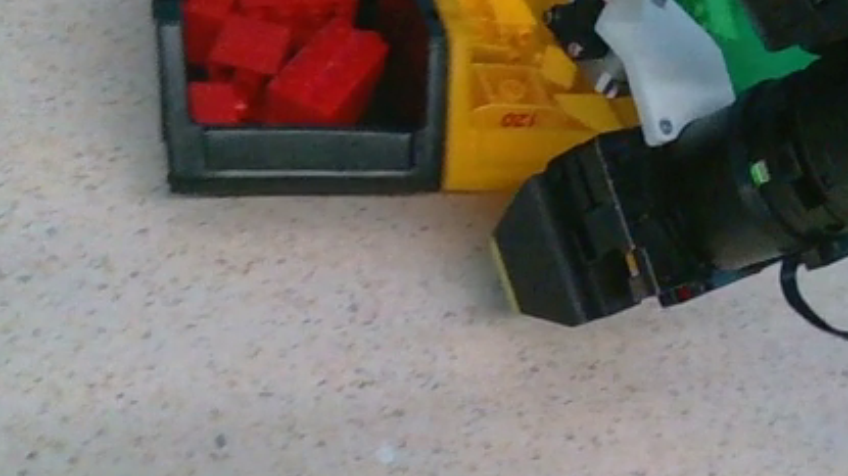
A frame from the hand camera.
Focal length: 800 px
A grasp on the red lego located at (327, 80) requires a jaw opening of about 4.1cm.
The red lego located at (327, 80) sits 36.2cm from the camera.
